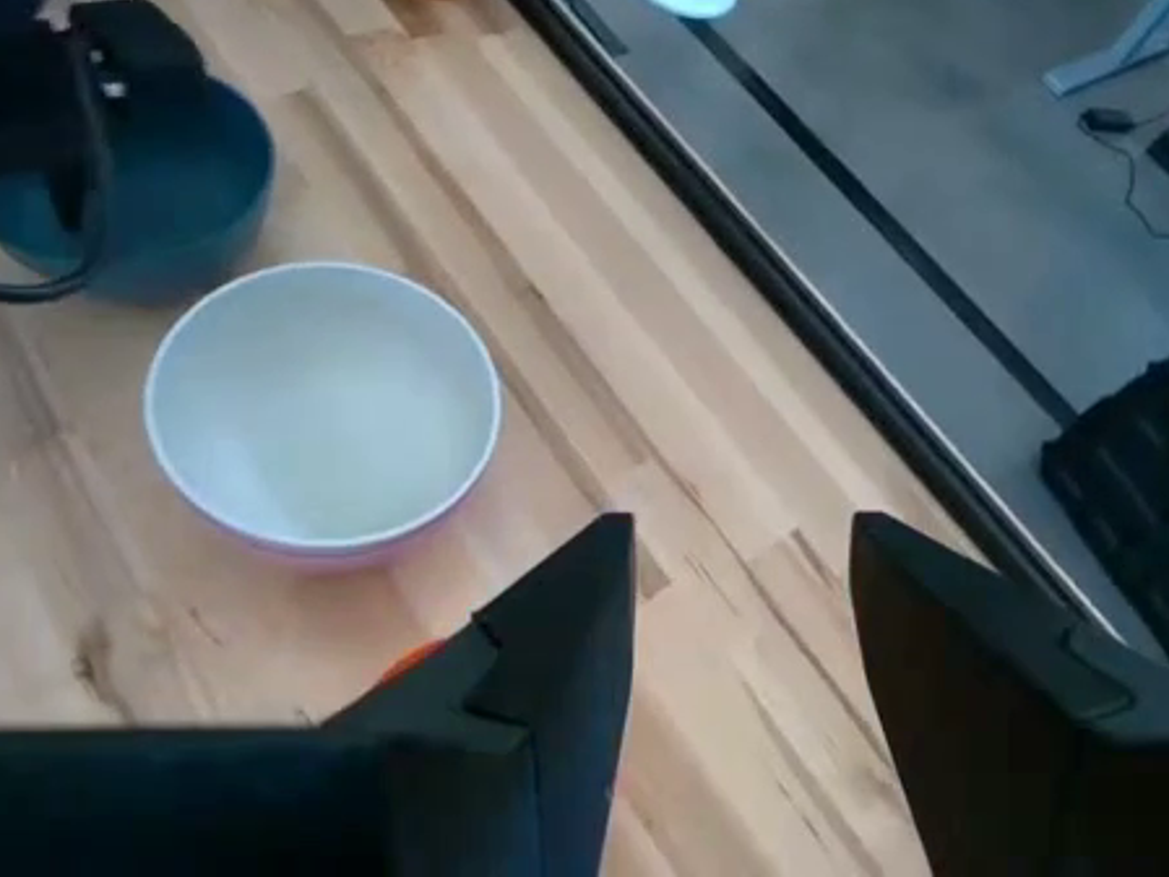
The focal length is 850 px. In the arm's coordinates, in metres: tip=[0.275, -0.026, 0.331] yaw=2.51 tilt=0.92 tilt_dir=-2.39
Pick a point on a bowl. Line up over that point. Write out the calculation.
Bowl: at (324, 383)
Spot straight below the gripper: (521, 812)
Gap right in the image ~ -0.123 m
Gap up in the image ~ 0.194 m
Image right, in the arm's axes = (cos(yaw), sin(yaw)) = (cos(2.51), sin(2.51)) = (-0.807, 0.590)
Image up, in the arm's axes = (-sin(yaw), cos(yaw)) = (-0.590, -0.807)
Move = gap right * image right + gap up * image up = -0.123 * (-0.807, 0.590) + 0.194 * (-0.590, -0.807) = (-0.015, -0.229) m
Target = tip + move = (0.275, -0.026) + (-0.015, -0.229) = (0.260, -0.255) m
Distance to move = sqrt((-0.015)**2 + (-0.229)**2) = 0.229 m
Already lined up (within 0.02 m)? 0.229 >= 0.02, so no
